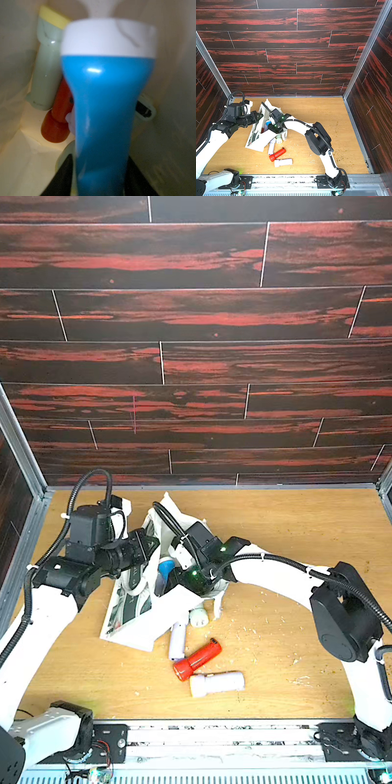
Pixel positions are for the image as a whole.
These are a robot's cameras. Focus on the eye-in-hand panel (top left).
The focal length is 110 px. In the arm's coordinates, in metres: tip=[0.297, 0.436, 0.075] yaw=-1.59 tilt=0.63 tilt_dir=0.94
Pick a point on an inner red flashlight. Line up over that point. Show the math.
Inner red flashlight: at (57, 122)
Going straight down, the gripper lands at: (99, 161)
Gap right in the image: about -0.072 m
Gap up in the image: about 0.014 m
Image right, in the arm's axes = (cos(yaw), sin(yaw)) = (cos(-1.59), sin(-1.59)) = (-0.019, -1.000)
Image up, in the arm's axes = (-sin(yaw), cos(yaw)) = (1.000, -0.019)
Move = gap right * image right + gap up * image up = -0.072 * (-0.019, -1.000) + 0.014 * (1.000, -0.019) = (0.015, 0.072) m
Goal = tip + move = (0.297, 0.436) + (0.015, 0.072) = (0.312, 0.508) m
Distance to move = sqrt(0.015^2 + 0.072^2) = 0.074 m
Lined up before the move (within 0.02 m)? 0.074 >= 0.02, so no
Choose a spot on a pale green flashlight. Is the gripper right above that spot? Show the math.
Pale green flashlight: at (46, 76)
Going straight down, the gripper lands at: (99, 161)
Gap right in the image: about -0.072 m
Gap up in the image: about 0.069 m
Image right, in the arm's axes = (cos(yaw), sin(yaw)) = (cos(-1.59), sin(-1.59)) = (-0.019, -1.000)
Image up, in the arm's axes = (-sin(yaw), cos(yaw)) = (1.000, -0.019)
Move = gap right * image right + gap up * image up = -0.072 * (-0.019, -1.000) + 0.069 * (1.000, -0.019) = (0.070, 0.071) m
Goal = tip + move = (0.297, 0.436) + (0.070, 0.071) = (0.367, 0.507) m
Distance to move = sqrt(0.070^2 + 0.071^2) = 0.100 m
Lined up (within 0.02 m)? 0.100 >= 0.02, so no
